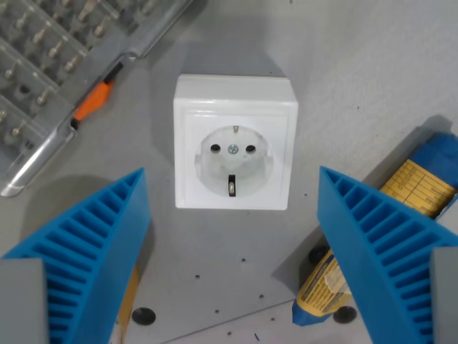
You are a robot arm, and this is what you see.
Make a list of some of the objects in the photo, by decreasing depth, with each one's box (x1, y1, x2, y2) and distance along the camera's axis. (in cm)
- yellow object: [297, 250, 351, 317], 28.7 cm
- yellow object: [118, 267, 139, 338], 27.1 cm
- yellow object: [380, 160, 457, 217], 25.9 cm
- yellow and blue tube: [293, 133, 458, 326], 25.5 cm
- white power socket: [174, 75, 298, 210], 22.9 cm

